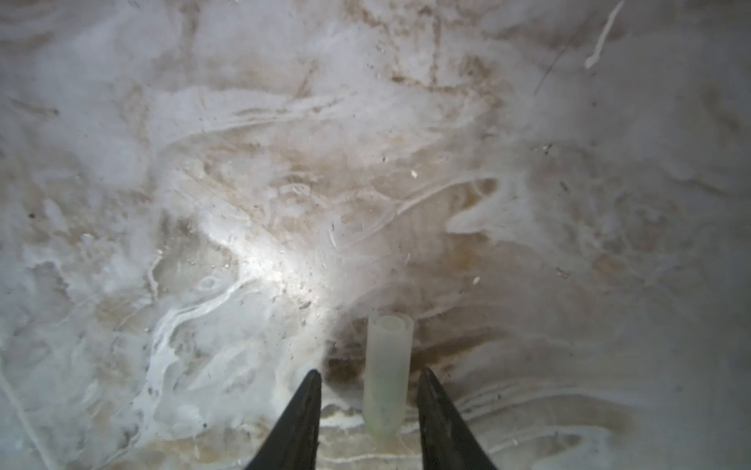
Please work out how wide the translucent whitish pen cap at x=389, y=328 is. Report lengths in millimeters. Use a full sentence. A grasp on the translucent whitish pen cap at x=389, y=328 requires a jaw opening of about 16 mm.
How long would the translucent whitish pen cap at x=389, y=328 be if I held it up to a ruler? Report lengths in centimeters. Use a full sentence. Lengthwise, the translucent whitish pen cap at x=389, y=328 comes in at around 4.7 cm.
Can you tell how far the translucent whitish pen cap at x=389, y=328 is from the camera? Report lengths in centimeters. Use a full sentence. The translucent whitish pen cap at x=389, y=328 appears at a camera distance of 9.6 cm.
